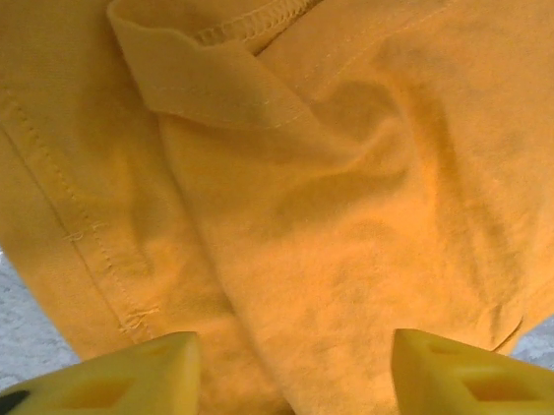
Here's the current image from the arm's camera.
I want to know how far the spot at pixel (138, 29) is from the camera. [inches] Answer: Approx. 3.7 inches.
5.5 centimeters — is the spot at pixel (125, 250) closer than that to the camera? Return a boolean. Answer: False
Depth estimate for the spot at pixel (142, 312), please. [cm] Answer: Approx. 12.3 centimeters.
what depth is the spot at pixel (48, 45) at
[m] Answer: Approx. 0.095 meters.
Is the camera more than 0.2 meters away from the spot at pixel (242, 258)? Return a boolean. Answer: False
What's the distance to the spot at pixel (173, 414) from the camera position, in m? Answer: Approx. 0.076 meters.
